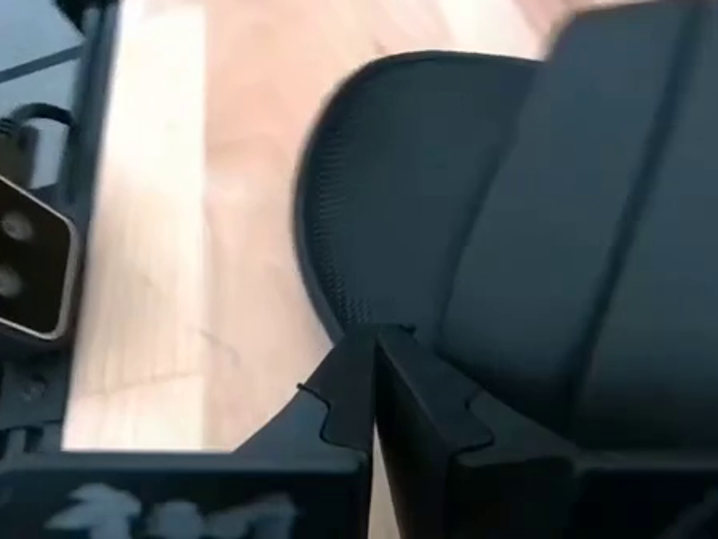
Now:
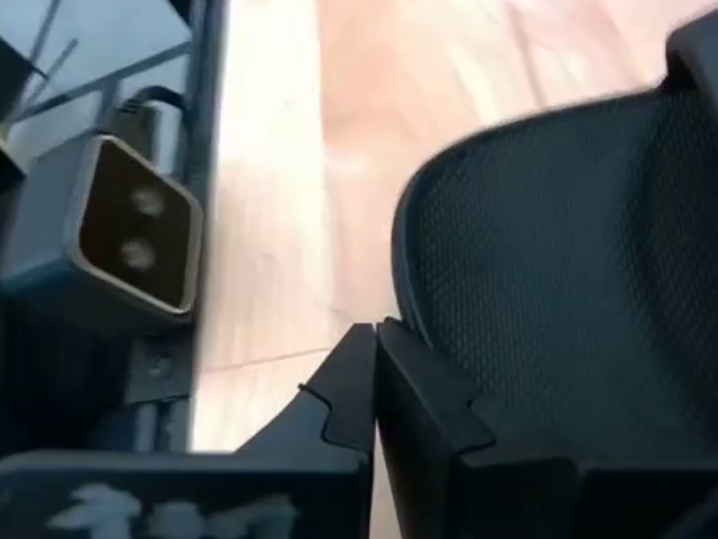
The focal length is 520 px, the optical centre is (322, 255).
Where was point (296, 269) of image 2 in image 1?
[172, 293]
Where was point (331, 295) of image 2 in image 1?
[204, 319]
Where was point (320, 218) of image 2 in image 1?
[198, 243]
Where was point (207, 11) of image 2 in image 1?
[99, 27]
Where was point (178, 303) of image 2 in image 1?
[51, 328]
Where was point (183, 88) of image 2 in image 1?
[70, 103]
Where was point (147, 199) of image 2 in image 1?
[18, 224]
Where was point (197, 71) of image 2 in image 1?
[85, 88]
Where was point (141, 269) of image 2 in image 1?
[7, 296]
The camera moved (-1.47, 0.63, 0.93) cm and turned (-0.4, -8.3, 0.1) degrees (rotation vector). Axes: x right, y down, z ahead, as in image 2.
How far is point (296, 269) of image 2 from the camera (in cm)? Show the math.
Match in image 1: (172, 293)
Lens distortion: small
Corrected for the turn = (172, 293) rotated by (0.4, 8.3, -0.1) degrees = (251, 288)
Parallax in x = 251 - 296 = -45 px
Pixels from centre = 251 - 322 = -71 px
Depth = (focal length * move right - pixels from centre * move ahead) / parallax = (520 * (-1.47) - (-71) * 0.93) / (-45) = (-764.4 - (-66.03)) / (-45) = -698.37 / (-45) = 15.5 cm
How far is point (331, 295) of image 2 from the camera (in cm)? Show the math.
Match in image 1: (204, 319)
Lens distortion: small
Corrected for the turn = (204, 319) rotated by (0.4, 8.3, -0.1) degrees = (281, 314)
Parallax in x = 281 - 331 = -50 px
Pixels from centre = 281 - 322 = -41 px
Depth = (focal length * move right - pixels from centre * move ahead) / parallax = (520 * (-1.47) - (-41) * 0.93) / (-50) = (-764.4 - (-38.13)) / (-50) = -726.27 / (-50) = 14.5 cm
